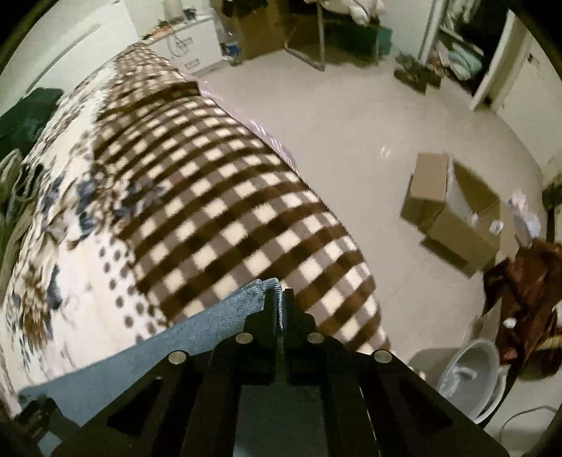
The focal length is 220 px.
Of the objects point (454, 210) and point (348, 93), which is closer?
point (454, 210)

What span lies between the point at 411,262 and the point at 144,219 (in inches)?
28.28

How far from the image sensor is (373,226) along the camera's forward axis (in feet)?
2.16

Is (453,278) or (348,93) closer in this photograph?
(453,278)

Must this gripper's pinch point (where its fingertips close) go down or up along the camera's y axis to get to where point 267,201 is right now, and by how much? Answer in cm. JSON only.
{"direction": "up", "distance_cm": 6.3}

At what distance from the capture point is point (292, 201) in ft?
0.52

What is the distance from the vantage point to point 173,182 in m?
0.15

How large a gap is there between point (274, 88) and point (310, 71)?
0.30 meters

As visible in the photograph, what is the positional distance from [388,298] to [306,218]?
56.2cm

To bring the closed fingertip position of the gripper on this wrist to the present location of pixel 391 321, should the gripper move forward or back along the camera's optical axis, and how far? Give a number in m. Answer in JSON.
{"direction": "forward", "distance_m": 0.425}

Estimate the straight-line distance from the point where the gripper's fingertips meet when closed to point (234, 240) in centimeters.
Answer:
4.9

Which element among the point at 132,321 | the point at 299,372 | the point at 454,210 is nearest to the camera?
the point at 299,372

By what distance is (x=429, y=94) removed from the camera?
3.138 ft

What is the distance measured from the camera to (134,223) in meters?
0.14

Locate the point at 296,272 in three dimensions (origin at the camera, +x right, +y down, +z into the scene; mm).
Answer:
(11, 21, 137)

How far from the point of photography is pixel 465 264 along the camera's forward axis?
598mm

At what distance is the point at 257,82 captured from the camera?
0.95 meters

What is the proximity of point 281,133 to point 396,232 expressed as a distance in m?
0.58

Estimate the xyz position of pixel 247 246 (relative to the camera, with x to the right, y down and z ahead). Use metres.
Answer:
(-0.021, 0.005, 0.140)

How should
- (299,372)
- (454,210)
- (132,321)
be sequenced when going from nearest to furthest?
1. (299,372)
2. (132,321)
3. (454,210)

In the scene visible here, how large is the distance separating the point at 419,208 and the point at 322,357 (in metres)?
0.78

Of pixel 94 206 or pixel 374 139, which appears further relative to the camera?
pixel 374 139

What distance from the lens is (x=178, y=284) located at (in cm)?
13.0

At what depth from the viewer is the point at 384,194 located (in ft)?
2.28

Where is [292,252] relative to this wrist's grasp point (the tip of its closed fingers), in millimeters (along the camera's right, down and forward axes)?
(7, -27, 12)

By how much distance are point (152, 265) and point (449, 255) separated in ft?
2.81

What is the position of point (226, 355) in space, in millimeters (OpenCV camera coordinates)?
(-19, 42, 70)
